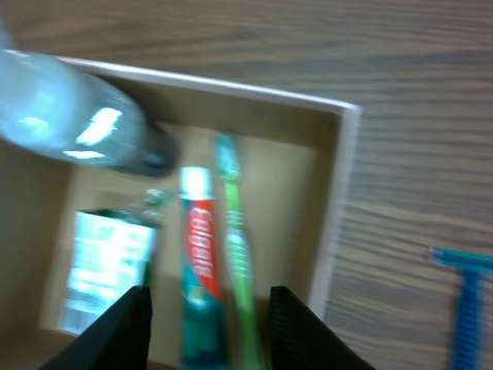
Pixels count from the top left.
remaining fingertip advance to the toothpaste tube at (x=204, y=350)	3.6 inches
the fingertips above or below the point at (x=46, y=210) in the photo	below
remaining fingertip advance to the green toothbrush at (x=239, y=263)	4.9 inches
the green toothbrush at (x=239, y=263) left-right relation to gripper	right
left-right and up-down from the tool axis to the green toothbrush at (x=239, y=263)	right: 1.0 inches, down: 3.2 inches
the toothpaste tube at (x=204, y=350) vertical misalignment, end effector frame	down: 5.2 inches
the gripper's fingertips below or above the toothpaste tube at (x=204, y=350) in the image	above
